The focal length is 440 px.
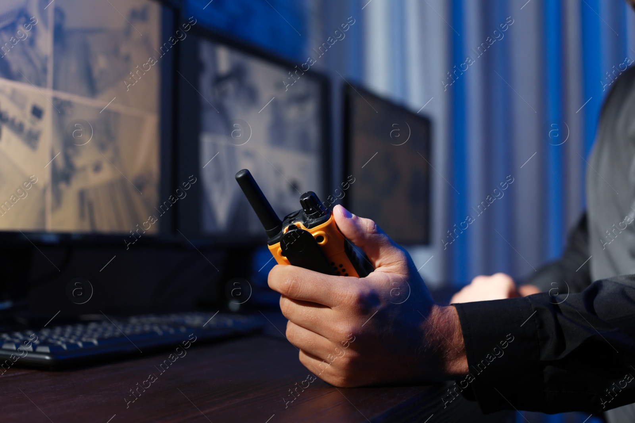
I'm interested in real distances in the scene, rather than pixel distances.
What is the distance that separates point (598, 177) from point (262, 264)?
97 centimetres

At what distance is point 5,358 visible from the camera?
421mm

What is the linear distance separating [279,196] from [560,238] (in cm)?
116

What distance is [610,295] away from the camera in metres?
0.47

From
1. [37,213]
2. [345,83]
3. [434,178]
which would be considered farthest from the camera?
[434,178]

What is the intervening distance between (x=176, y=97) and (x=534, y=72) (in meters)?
1.37

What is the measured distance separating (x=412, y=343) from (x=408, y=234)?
1.04 meters

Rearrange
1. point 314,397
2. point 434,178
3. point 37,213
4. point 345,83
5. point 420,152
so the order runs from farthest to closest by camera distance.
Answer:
1. point 434,178
2. point 420,152
3. point 345,83
4. point 37,213
5. point 314,397

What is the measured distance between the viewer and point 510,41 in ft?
5.56

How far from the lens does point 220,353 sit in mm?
517

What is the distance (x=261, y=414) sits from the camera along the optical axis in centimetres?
32

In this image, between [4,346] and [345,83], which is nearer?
[4,346]

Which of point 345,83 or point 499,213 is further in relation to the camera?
point 499,213

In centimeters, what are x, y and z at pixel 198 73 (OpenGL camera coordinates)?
(-23, 27, -87)

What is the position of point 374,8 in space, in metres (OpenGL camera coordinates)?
(0.25, 0.88, -1.93)

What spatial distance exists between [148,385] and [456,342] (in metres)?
0.29

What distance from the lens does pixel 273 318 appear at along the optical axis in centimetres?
79

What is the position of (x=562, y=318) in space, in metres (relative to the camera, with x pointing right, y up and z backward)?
(0.24, -0.11, -0.44)

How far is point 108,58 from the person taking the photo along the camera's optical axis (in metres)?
0.72

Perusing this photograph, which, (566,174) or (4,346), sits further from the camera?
(566,174)

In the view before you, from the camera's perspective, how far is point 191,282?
112 cm

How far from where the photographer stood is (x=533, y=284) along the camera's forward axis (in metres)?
0.95

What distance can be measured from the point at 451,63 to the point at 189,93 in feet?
4.20
